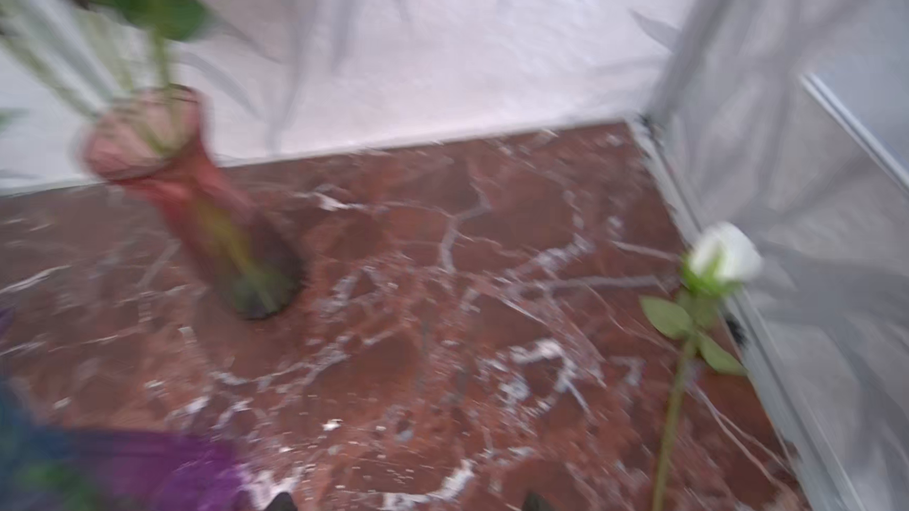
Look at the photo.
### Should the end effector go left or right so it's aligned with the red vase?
Left

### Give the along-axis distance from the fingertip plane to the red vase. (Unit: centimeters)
24.3 cm

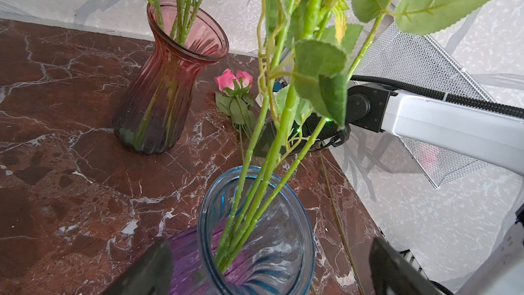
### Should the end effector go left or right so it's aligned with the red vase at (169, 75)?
Left

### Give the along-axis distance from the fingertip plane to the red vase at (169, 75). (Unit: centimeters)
22.7 cm

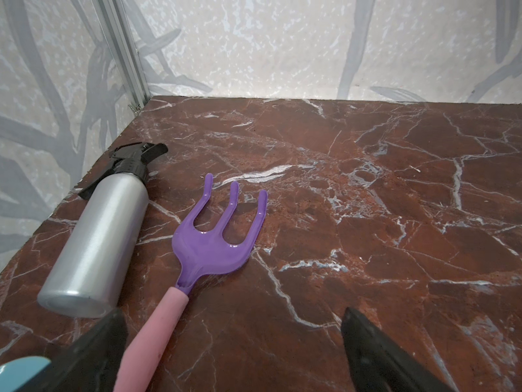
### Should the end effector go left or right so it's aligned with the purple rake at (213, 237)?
Left

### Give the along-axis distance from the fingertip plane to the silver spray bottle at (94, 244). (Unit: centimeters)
6.9 cm

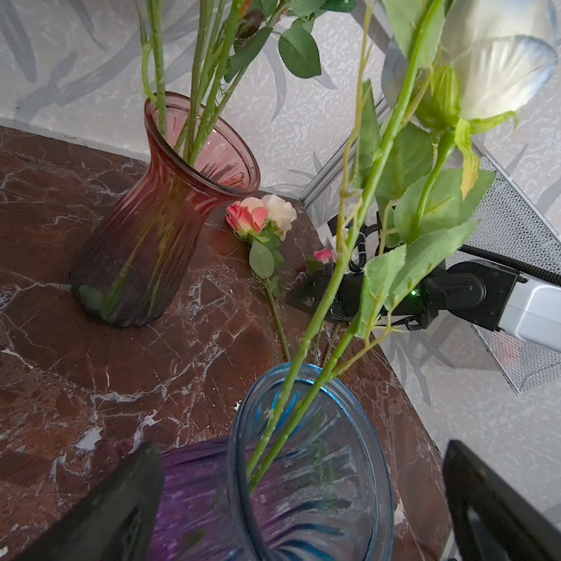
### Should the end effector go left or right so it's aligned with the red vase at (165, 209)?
Left

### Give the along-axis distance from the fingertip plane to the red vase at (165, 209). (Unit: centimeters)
20.0 cm

